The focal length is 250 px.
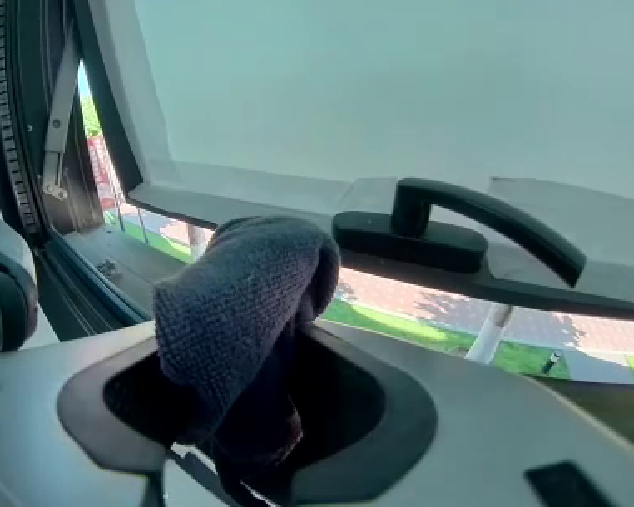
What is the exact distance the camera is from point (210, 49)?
7.05 inches

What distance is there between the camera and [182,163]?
282 mm

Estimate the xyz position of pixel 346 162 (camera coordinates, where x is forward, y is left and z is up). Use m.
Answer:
(0.210, -0.028, 0.077)

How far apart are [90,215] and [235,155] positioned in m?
0.29

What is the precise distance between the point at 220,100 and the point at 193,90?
41mm

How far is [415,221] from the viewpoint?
18.4 centimetres

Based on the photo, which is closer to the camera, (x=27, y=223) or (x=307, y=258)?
(x=307, y=258)

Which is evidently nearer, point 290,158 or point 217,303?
point 217,303

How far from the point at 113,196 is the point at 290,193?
0.32 metres

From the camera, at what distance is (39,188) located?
190mm

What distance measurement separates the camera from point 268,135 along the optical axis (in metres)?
0.22

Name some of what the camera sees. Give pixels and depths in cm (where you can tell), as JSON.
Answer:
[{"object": "cloth", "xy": [238, 315], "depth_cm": 6.5}, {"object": "black window handle", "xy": [455, 226]}]

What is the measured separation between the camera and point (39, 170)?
190mm

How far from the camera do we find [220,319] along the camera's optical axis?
61 mm

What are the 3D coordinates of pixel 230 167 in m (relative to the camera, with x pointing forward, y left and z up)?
(0.258, 0.096, 0.097)

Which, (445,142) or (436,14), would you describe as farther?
(445,142)

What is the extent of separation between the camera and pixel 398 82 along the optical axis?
0.518 ft

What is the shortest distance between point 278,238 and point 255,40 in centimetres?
20.2
